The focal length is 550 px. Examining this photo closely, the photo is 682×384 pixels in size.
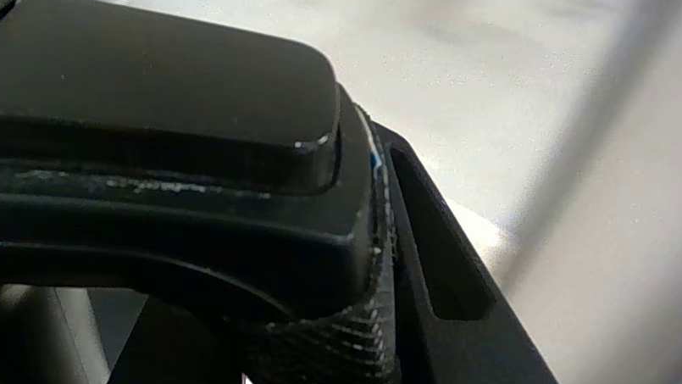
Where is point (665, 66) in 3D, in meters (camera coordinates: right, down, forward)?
(0.208, -0.082, 0.381)

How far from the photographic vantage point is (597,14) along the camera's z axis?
1.255ft

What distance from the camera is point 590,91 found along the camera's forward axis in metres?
0.407

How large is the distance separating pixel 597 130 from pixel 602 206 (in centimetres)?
6.6

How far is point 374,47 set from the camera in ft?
1.554

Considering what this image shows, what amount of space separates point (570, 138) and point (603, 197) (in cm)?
5.6

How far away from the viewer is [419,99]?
0.473 metres

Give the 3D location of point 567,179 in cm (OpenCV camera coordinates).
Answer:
(17.2, -1.0, 44.7)

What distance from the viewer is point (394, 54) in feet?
1.529

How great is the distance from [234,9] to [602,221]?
379 millimetres

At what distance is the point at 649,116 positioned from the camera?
0.401 m

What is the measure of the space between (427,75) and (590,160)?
0.137 metres

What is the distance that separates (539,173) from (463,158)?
0.059m

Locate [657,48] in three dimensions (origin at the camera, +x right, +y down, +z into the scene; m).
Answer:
(0.202, -0.093, 0.377)

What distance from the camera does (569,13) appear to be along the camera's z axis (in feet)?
1.279

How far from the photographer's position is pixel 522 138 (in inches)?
17.48

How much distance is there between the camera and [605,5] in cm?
37.8
